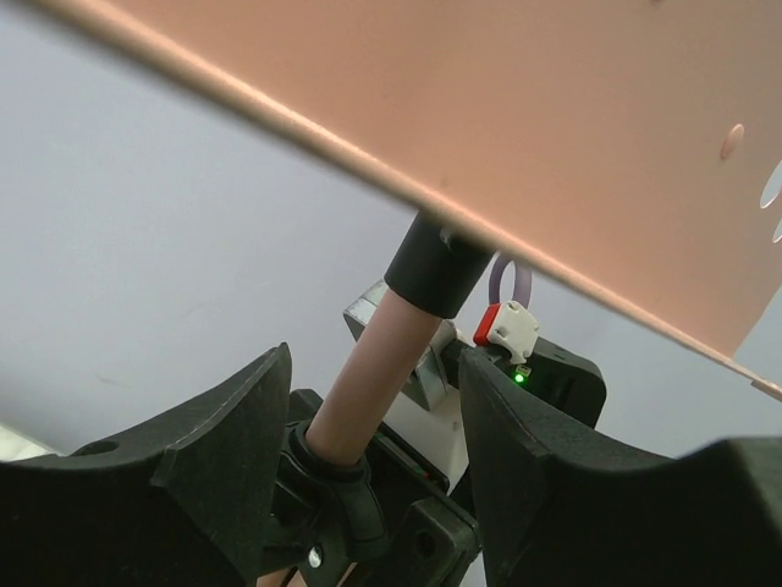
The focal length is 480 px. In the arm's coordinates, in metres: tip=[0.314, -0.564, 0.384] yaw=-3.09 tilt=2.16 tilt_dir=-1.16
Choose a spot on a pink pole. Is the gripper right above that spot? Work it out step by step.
Pink pole: pixel (368, 398)
Where the gripper would land: (332, 438)
Offset right in the image ≈ 0.004 m
Offset up in the image ≈ 0.000 m
Image right, in the arm's axes = (cos(yaw), sin(yaw)) = (cos(-3.09), sin(-3.09)) = (-0.999, -0.052)
Image up, in the arm's axes = (-sin(yaw), cos(yaw)) = (0.052, -0.999)
Move = offset right * image right + offset up * image up = 0.004 * (-0.999, -0.052) + 0.000 * (0.052, -0.999) = (-0.004, 0.000) m
Target = tip + move = (0.314, -0.564) + (-0.004, 0.000) = (0.310, -0.564) m
Length of the move = sqrt((-0.004)^2 + 0.000^2) = 0.004 m
Lined up (within 0.02 m)? 0.004 < 0.02, so yes
